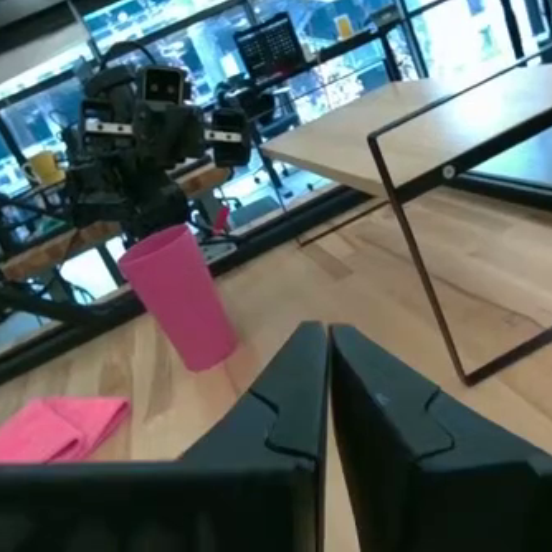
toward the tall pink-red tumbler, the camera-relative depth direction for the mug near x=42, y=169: closer
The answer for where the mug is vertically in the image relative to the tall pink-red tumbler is up.
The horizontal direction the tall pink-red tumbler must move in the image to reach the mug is left.
